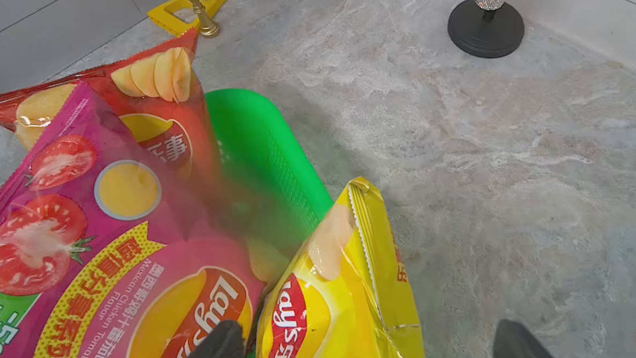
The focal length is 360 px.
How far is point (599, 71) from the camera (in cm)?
51.1
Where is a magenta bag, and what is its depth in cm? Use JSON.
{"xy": [92, 275], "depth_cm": 23.3}
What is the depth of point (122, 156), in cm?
26.3
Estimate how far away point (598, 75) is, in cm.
50.8
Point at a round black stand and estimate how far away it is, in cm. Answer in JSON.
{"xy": [486, 33], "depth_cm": 54.0}
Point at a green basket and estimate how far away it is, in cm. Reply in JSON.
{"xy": [259, 144], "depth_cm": 40.7}
